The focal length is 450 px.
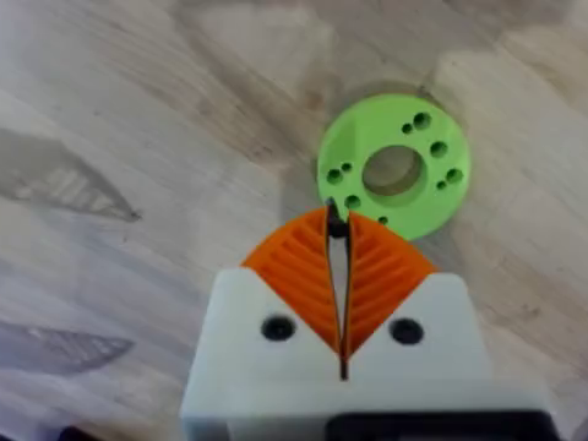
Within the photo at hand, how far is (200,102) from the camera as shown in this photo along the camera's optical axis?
0.263 metres

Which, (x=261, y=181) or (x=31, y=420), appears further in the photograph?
(x=31, y=420)

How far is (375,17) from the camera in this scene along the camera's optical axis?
0.238 meters

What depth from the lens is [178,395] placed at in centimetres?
35.9

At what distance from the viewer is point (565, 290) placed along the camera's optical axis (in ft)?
0.996

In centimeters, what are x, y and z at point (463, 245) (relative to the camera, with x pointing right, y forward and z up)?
(11.4, 29.3, -1.7)

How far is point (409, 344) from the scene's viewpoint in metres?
0.128

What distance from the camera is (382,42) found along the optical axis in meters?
0.243

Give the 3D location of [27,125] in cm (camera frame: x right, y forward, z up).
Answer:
(-15.5, 27.5, 5.6)

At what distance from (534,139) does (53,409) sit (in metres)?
0.405

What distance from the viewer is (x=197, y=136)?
0.890 feet

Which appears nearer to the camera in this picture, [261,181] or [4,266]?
[261,181]

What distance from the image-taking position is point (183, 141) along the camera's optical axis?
273 millimetres

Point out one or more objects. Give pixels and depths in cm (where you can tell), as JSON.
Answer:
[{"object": "small dark screw", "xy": [333, 223]}, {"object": "lime-green disc", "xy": [393, 165], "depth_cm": 27.0}]

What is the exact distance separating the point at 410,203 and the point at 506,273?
0.322ft

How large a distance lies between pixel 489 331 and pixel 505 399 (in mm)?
242

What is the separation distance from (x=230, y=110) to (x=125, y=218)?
100mm

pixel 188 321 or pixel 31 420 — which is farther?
pixel 31 420
